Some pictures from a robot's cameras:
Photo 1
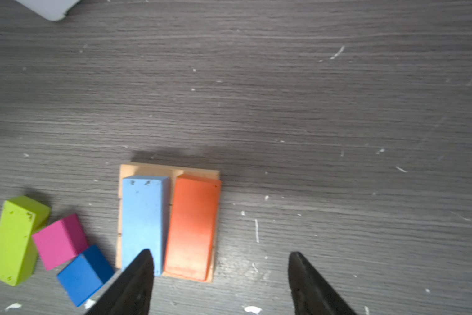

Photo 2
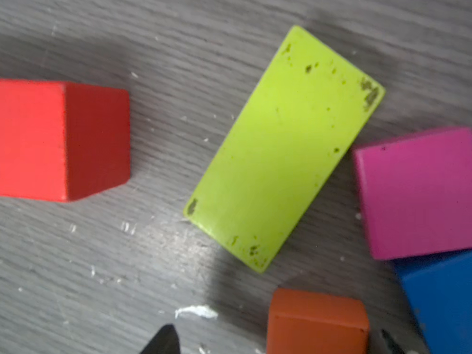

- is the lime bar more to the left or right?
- Right
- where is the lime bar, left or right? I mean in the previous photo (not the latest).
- Left
